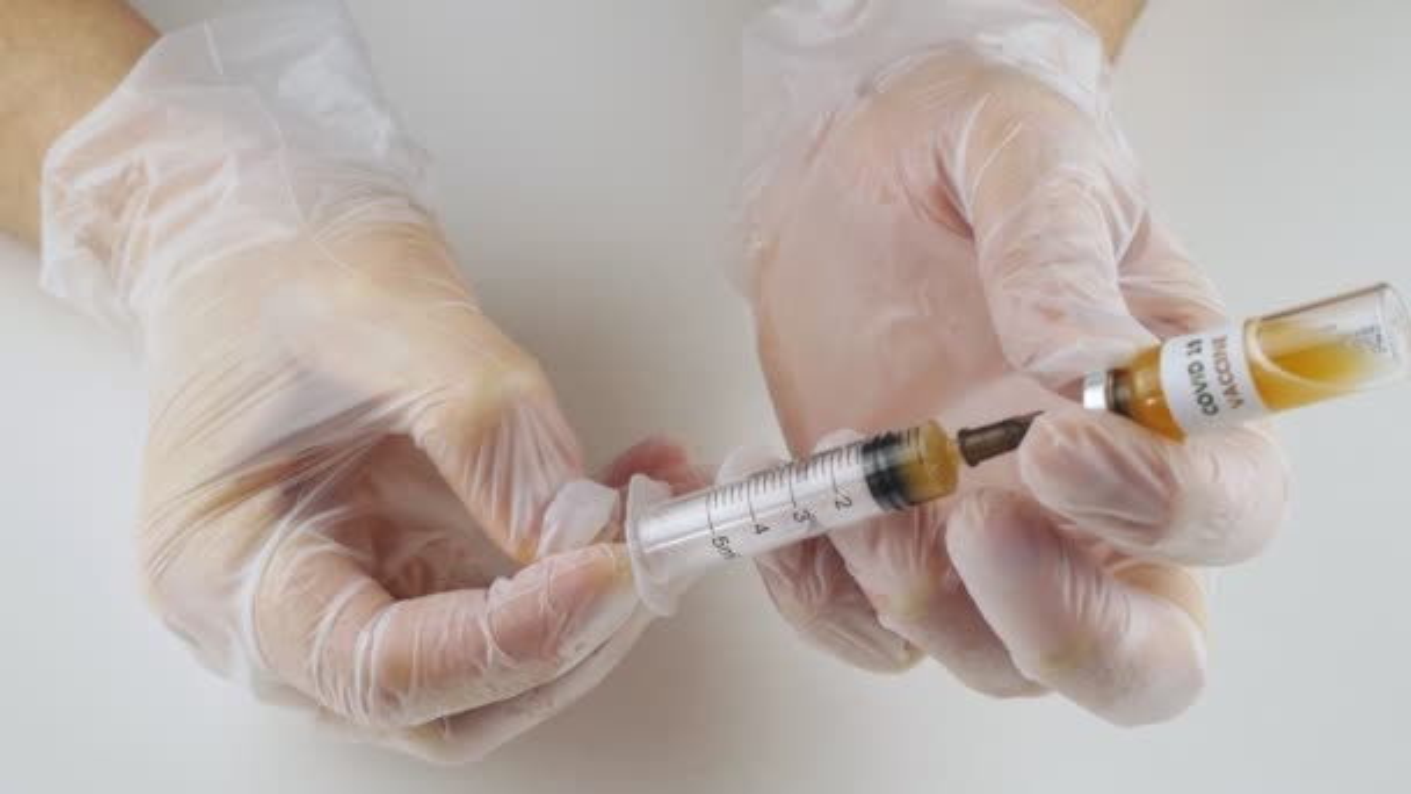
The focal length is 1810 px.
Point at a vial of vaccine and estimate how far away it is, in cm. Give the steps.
Location: (1261, 365)
Edge pixels: (1084, 405), (1409, 328)
Apparent size = √((1409 - 1084)² + (405 - 328)²) = 334 px
Real size ≈ 5.8 cm
Depth = focal length × real size / apparent size = 1810 × 5.8 / 334 = 31.4 cm
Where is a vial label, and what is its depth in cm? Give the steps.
Location: (1210, 379)
Edge pixels: (1180, 337), (1235, 423)
Apparent size = √((1235 - 1180)² + (423 - 337)²) = 102 px
Real size ≈ 1.8 cm
Depth = focal length × real size / apparent size = 1810 × 1.8 / 102 = 31.9 cm
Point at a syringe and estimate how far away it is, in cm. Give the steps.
Location: (794, 502)
Edge pixels: (632, 553), (1036, 414)
Apparent size = √((1036 - 632)² + (553 - 414)²) = 427 px
Real size ≈ 8.9 cm
Depth = focal length × real size / apparent size = 1810 × 8.9 / 427 = 37.7 cm
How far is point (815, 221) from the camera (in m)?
0.458
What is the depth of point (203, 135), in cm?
45.7
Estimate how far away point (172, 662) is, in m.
0.477
